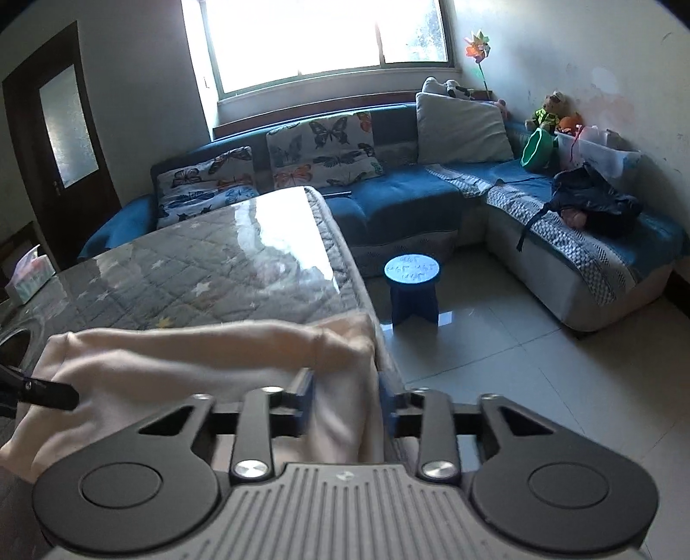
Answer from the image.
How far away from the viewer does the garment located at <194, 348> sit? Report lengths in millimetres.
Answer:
172
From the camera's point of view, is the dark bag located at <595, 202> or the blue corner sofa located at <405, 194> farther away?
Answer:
blue corner sofa
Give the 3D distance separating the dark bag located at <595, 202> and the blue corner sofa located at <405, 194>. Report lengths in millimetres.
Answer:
815
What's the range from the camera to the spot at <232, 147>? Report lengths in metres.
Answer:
1.620
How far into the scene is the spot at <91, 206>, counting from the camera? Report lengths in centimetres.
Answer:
179.3
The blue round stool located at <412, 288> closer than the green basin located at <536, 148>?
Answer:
Yes
